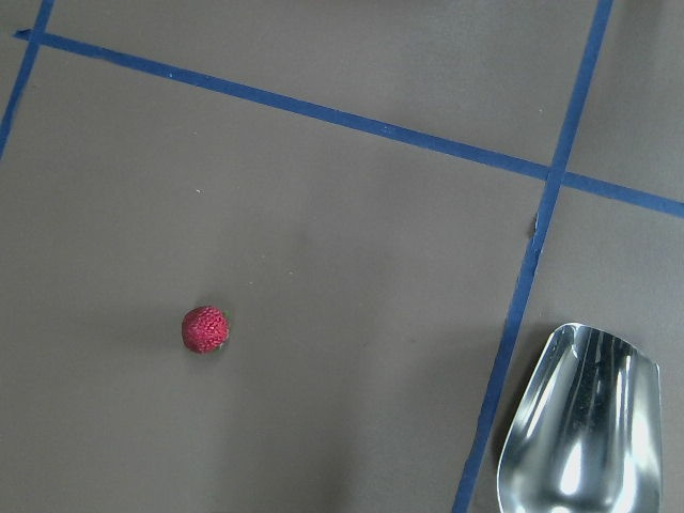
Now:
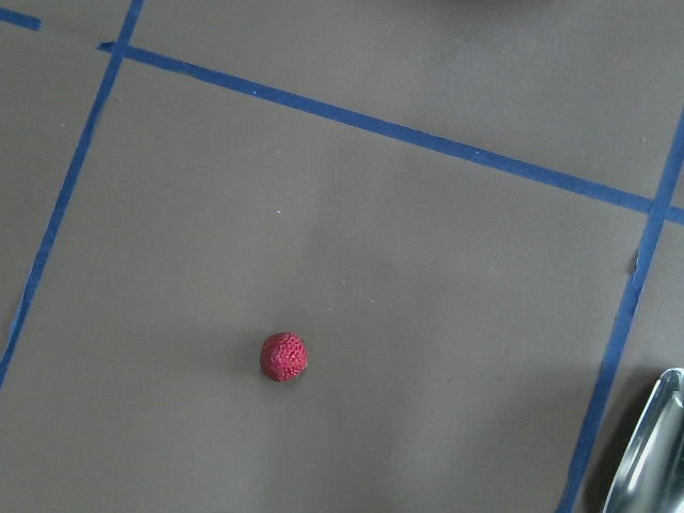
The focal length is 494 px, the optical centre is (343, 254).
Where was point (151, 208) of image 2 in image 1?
[73, 192]
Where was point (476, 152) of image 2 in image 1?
[384, 127]
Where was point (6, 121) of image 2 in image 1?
out of view
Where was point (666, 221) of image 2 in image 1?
[562, 186]
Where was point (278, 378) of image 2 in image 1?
[199, 350]
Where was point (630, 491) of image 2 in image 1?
[531, 438]
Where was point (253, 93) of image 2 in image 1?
[170, 76]
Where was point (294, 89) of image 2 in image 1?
[209, 70]
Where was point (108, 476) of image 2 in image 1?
[41, 454]
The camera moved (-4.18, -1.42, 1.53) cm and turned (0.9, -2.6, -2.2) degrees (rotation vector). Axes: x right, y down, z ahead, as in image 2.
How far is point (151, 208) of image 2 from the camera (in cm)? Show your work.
Same point in image 1: (73, 192)
Lens distortion: small
Corrected for the turn = (73, 192) rotated by (-0.9, 2.6, 2.2) degrees = (104, 192)
Shift in x = 104 − 151 = -47 px
Pixels from centre = 104 − 343 = -239 px
Depth = (focal length × move right − pixels from centre × move ahead) ÷ shift = (494 × (-4.18) − (-239) × 1.53) ÷ (-47) = (-2064.92 − (-365.67)) ÷ (-47) = -1699.25 ÷ (-47) = 36.2 cm
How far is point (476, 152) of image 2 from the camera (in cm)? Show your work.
Same point in image 1: (384, 127)
Lens distortion: small
Corrected for the turn = (384, 127) rotated by (-0.9, 2.6, 2.2) degrees = (411, 137)
Shift in x = 411 − 476 = -65 px
Pixels from centre = 411 − 343 = 68 px
Depth = (focal length × move right − pixels from centre × move ahead) ÷ shift = (494 × (-4.18) − 68 × 1.53) ÷ (-65) = (-2064.92 − 104.04) ÷ (-65) = -2168.96 ÷ (-65) = 33.4 cm
